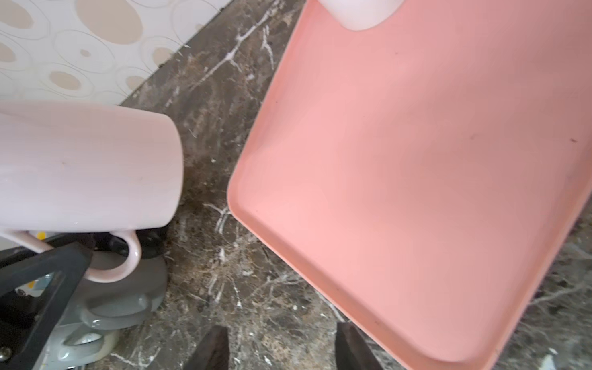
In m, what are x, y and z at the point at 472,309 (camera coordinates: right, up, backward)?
(0.112, -0.074, -0.179)

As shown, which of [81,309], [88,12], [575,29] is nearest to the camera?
[575,29]

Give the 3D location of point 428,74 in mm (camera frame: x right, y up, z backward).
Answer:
(106, 84, -223)

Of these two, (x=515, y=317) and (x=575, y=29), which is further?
(x=575, y=29)

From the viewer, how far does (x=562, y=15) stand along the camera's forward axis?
18.3 centimetres

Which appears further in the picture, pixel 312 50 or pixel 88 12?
pixel 88 12

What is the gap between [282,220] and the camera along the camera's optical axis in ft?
0.91

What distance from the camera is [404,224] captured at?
21.1cm

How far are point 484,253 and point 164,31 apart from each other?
0.58 meters

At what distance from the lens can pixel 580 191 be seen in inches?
6.09

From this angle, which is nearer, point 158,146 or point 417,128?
point 158,146

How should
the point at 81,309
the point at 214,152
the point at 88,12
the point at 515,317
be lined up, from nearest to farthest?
1. the point at 515,317
2. the point at 81,309
3. the point at 214,152
4. the point at 88,12

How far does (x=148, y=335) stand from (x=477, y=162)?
43.6cm

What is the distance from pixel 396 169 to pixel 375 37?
12.3 cm

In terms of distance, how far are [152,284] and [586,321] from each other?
1.324ft

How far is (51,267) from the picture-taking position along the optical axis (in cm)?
15.3

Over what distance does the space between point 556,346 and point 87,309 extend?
39.4 cm

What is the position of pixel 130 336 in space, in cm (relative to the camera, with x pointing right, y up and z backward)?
(-25.2, -21.5, -39.6)

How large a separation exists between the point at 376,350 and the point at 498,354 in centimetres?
7.7

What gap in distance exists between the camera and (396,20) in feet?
0.82

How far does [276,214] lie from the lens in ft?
0.93

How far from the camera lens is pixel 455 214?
19.4 cm

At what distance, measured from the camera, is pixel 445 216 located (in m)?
0.20
